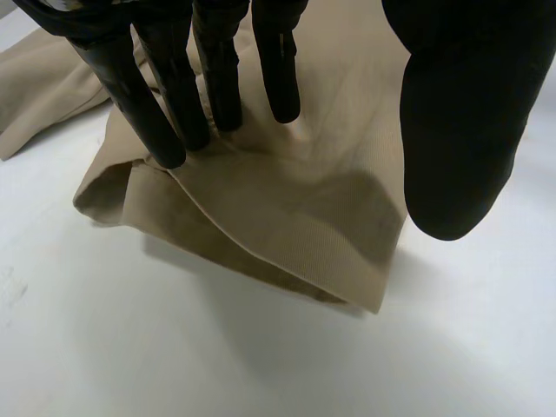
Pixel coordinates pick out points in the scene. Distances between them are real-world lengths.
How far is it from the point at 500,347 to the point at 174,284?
17.3 centimetres

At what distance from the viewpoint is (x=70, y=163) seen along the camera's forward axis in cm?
25.5

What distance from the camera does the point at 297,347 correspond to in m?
0.173

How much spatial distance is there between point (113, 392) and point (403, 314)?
15.3 centimetres

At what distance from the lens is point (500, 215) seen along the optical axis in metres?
0.193

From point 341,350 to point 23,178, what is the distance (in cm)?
26.1

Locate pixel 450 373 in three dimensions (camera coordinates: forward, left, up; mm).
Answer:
(160, -81, -77)

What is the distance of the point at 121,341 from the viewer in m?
0.184

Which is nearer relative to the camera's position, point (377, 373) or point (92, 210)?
point (377, 373)

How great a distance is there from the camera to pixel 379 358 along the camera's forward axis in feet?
0.545

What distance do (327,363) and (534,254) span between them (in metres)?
0.126

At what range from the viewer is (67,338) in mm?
188

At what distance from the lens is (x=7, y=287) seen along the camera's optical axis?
0.675 feet

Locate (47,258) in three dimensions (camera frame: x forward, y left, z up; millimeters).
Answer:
(215, 147, -30)

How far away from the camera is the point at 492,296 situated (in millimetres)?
174

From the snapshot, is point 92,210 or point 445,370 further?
point 92,210

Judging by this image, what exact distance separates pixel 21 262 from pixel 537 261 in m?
0.305

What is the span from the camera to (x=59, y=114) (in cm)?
28.4

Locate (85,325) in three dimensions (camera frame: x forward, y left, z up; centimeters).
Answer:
(19.0, 10.9, -6.4)
